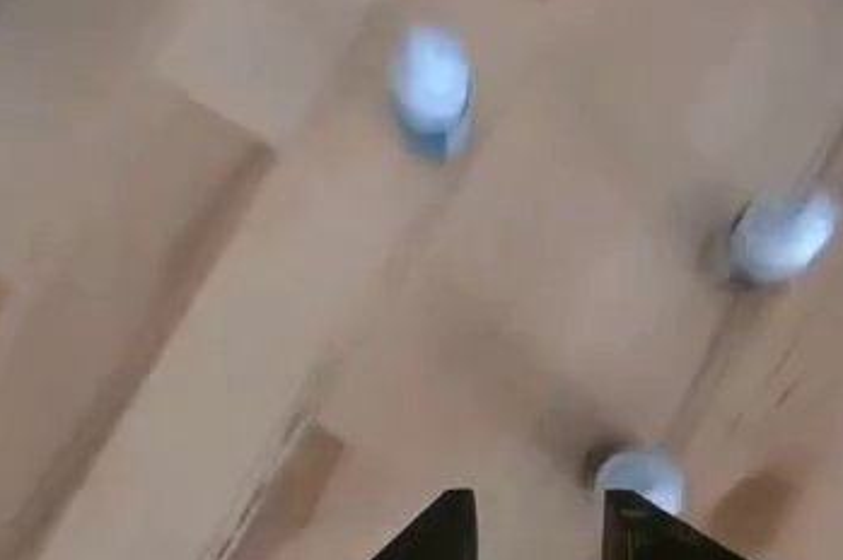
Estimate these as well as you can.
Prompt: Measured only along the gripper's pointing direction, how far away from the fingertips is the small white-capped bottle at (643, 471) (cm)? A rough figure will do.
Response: approx. 5cm

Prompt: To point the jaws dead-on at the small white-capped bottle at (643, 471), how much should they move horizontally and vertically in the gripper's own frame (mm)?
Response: right: 26mm, then down: 20mm

